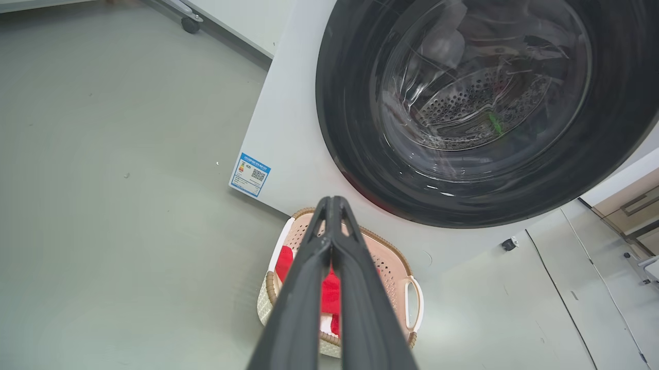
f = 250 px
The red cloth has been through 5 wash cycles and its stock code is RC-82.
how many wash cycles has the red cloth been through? 5 wash cycles
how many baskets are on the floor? There is one basket on the floor.
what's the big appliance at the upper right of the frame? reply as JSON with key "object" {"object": "washing machine"}
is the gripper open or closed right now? it's closed
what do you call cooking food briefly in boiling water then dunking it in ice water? blanching
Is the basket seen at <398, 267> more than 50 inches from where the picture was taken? no
